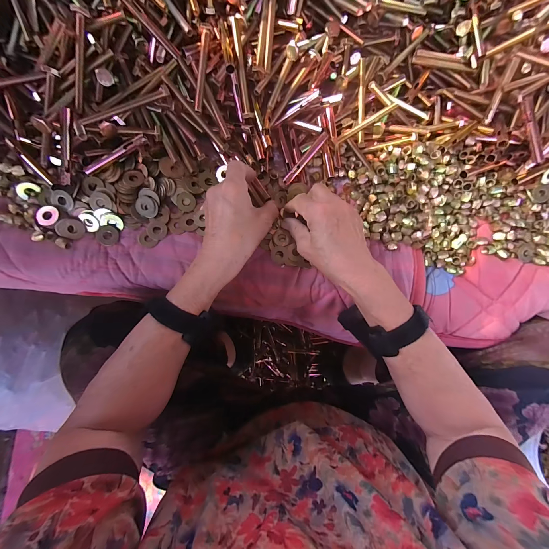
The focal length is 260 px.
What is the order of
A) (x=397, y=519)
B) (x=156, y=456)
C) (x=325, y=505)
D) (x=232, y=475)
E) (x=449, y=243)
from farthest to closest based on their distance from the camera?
(x=449, y=243), (x=156, y=456), (x=232, y=475), (x=325, y=505), (x=397, y=519)

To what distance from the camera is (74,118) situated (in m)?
0.297

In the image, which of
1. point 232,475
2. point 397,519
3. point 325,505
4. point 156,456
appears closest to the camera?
point 397,519

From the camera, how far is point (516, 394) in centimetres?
33.6

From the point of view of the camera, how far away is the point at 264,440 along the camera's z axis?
334 mm

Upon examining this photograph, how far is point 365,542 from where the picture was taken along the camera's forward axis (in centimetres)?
19.3

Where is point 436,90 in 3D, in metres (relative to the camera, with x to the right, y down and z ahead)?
(0.252, -0.287, 0.403)

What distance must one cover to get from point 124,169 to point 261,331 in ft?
1.688

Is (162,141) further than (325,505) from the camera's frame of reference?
Yes

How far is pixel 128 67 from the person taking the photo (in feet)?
1.055

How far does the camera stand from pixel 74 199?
31.1 centimetres

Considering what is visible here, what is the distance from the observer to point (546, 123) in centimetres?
36.0

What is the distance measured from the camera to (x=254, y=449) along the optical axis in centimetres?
32.9

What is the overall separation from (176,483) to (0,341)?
0.463 m

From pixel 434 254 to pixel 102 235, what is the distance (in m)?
0.444

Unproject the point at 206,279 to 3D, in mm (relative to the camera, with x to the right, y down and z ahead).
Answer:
(-67, 5, 257)

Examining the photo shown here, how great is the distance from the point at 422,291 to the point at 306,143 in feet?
0.884

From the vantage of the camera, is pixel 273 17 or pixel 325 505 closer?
pixel 325 505

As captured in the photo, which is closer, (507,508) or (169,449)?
(507,508)

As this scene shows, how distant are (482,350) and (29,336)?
80.3 cm

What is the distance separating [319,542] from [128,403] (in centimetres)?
20.1

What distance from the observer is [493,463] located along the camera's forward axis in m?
0.215

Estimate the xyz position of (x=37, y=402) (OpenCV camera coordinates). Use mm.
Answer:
(-526, 285, 574)
